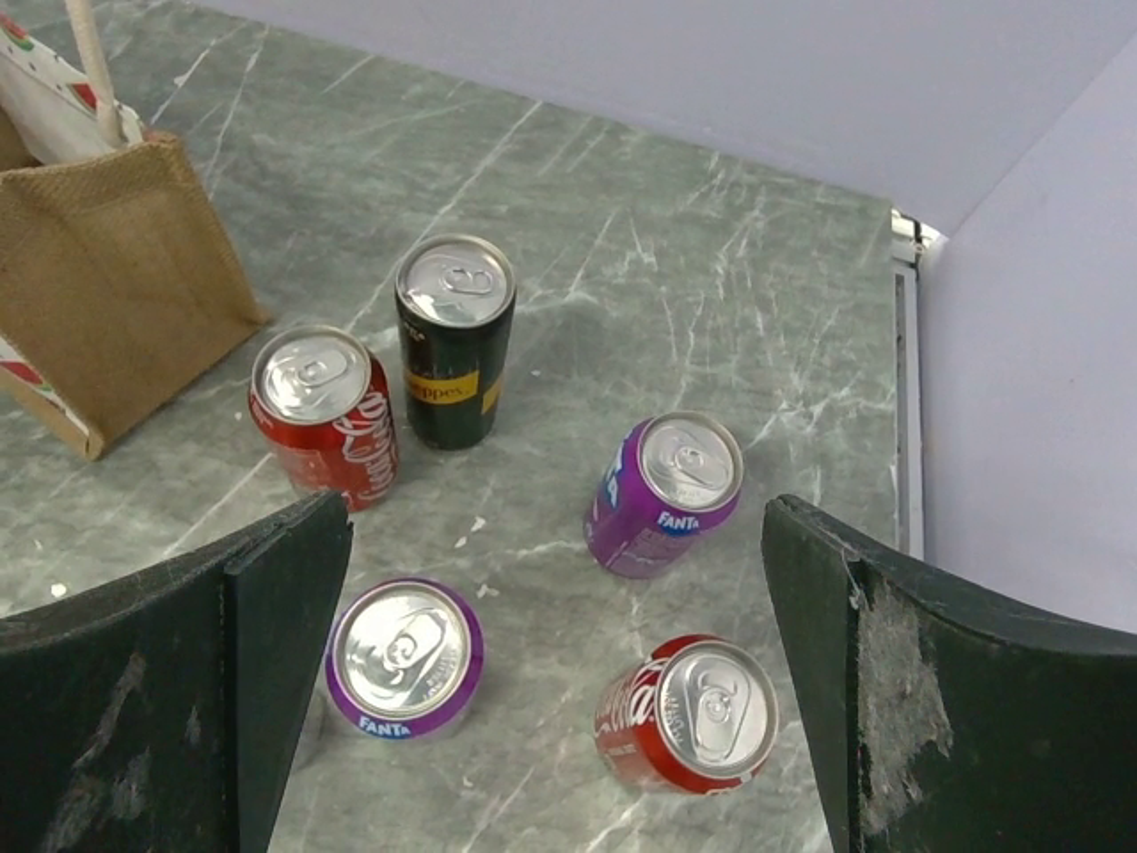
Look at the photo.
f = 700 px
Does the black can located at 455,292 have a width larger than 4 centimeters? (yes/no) yes
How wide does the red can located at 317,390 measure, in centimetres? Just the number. 6.2
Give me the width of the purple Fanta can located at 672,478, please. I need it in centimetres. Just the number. 5.9
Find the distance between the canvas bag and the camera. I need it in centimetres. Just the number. 36.1
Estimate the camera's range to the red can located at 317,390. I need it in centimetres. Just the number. 32.6
